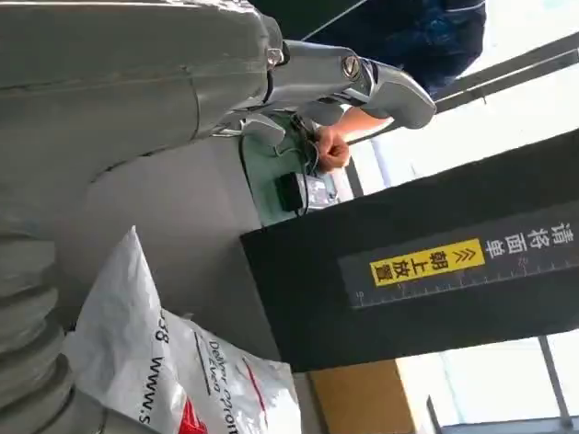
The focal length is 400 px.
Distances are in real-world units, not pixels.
**What's the straight distance from the spot at pixel (414, 262) over to the spot at pixel (244, 251)? No need to be exact.**
approximately 17 centimeters

**How much distance lies between the spot at pixel (376, 299) and the spot at pixel (337, 237), point to point? No need to be exact.**
approximately 6 centimeters

**i need the depth for the spot at pixel (337, 237)
No need to be exact.**
approximately 35 centimeters

**If I drew a straight line from the spot at pixel (276, 322) to the spot at pixel (363, 217), how long would it be? No need to be exact.**
approximately 14 centimeters

**Looking at this photo, what's the depth of the spot at pixel (414, 262)? No need to be exact.**
approximately 32 centimeters

**How far away from the viewer does the spot at pixel (363, 217) sit? No need to be exact.**
approximately 34 centimeters

**Work out how far the spot at pixel (340, 349) is from the camera's viewpoint. No need to be exact.**
approximately 36 centimeters

**From the camera, how far is the spot at pixel (376, 299)? No need to be exact.**
approximately 34 centimeters

